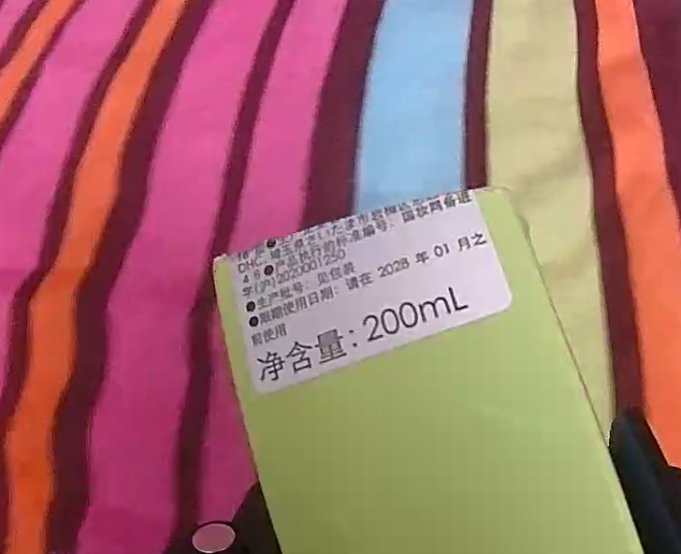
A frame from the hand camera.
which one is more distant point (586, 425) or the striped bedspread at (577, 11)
the striped bedspread at (577, 11)

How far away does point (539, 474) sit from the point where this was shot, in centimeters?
The depth is 6.8cm.

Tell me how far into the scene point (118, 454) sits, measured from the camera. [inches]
Around 5.5in.

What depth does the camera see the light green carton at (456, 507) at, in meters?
0.070m or so.

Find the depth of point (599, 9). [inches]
It's about 7.3in away.

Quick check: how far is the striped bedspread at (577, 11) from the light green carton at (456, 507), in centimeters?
It's about 18.7cm.

